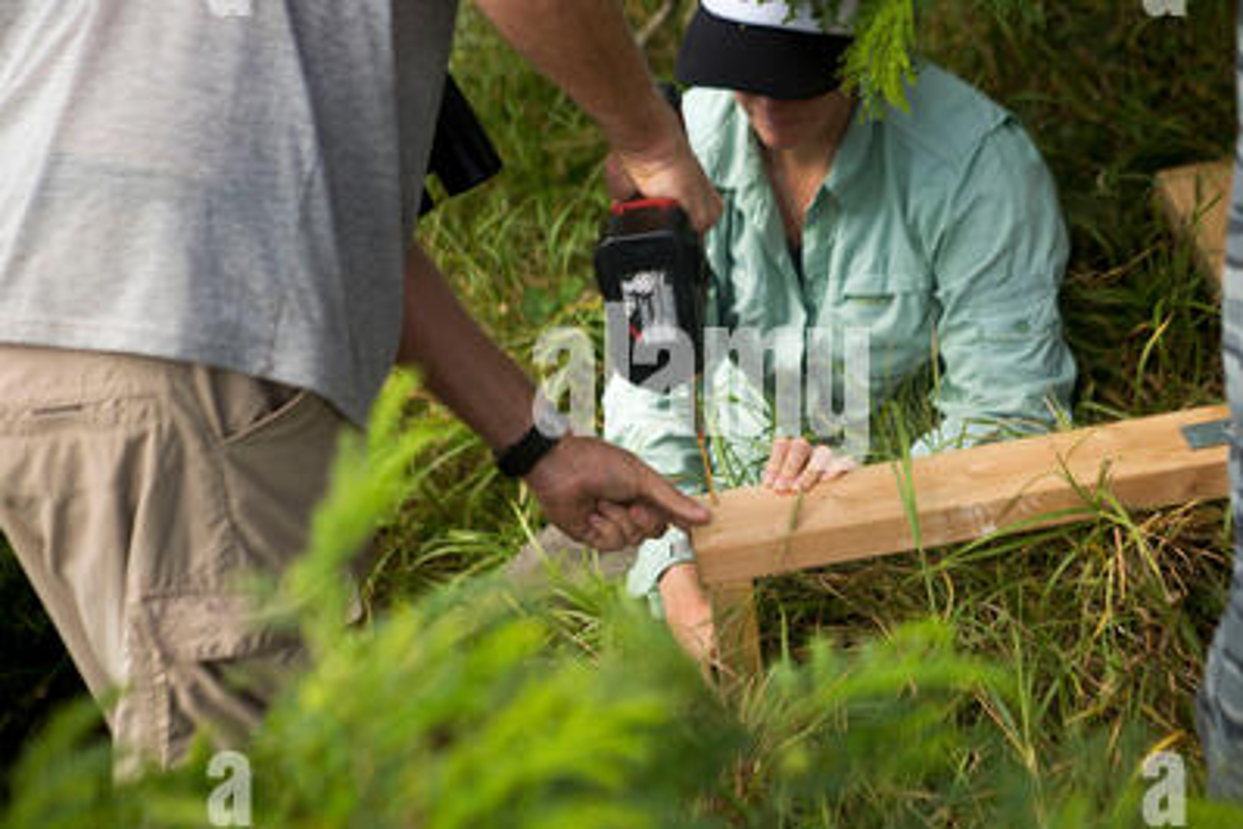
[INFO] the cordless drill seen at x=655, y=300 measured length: 0.35 meters
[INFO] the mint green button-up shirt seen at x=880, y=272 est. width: 0.57 meters
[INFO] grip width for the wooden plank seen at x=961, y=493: 0.10 meters
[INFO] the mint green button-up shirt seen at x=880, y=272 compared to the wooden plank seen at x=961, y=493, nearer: The wooden plank
